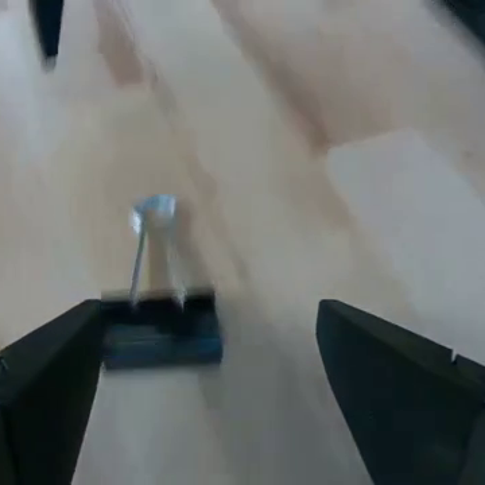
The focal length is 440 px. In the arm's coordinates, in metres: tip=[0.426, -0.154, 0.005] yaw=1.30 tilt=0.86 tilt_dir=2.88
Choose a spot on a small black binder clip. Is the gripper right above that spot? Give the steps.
Small black binder clip: pixel (160, 334)
Going straight down, the gripper lands at: (217, 333)
Offset right in the picture ≈ -0.016 m
Offset up in the picture ≈ 0.000 m
Picture right, in the arm's axes = (cos(yaw), sin(yaw)) = (cos(1.30), sin(1.30)) = (0.267, 0.964)
Picture up, in the arm's axes = (-sin(yaw), cos(yaw)) = (-0.964, 0.267)
Move = offset right × picture right + offset up × picture up = -0.016 × (0.267, 0.964) + 0.000 × (-0.964, 0.267) = (-0.004, -0.015) m
Target = tip + move = (0.426, -0.154) + (-0.004, -0.015) = (0.422, -0.169) m
Length of the move = √((-0.004)² + (-0.015)²) = 0.016 m
Lined up (within 0.02 m)? 0.016 < 0.02, so yes
